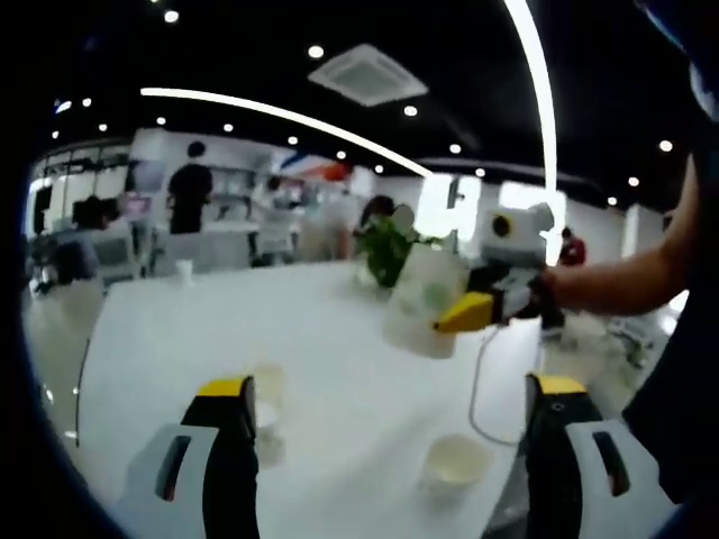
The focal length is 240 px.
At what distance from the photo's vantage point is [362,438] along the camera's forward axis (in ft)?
0.617

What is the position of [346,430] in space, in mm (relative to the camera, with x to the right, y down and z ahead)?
(-32, 147, 195)

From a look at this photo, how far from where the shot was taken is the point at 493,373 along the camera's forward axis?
32.4 centimetres

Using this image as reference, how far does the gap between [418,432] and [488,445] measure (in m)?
0.077

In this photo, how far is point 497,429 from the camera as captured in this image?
0.677 feet

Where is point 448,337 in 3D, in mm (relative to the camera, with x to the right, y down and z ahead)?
(52, 46, 173)

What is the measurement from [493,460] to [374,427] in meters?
0.126

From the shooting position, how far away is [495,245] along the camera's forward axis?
0.858 feet

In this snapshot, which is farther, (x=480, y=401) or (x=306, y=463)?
(x=480, y=401)

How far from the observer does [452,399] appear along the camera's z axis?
0.261 meters

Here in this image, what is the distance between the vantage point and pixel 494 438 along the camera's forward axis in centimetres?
19.3

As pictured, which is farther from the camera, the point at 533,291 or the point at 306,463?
the point at 533,291

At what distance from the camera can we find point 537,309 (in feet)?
0.799

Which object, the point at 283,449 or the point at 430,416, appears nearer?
the point at 283,449

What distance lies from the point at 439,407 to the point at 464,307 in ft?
0.491

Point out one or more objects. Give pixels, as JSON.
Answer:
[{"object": "small distant cup", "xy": [185, 271]}, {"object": "white table", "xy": [337, 337]}, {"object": "green plant", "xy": [387, 247]}]

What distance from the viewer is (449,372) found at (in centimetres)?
32.3

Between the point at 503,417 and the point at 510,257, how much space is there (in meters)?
0.194
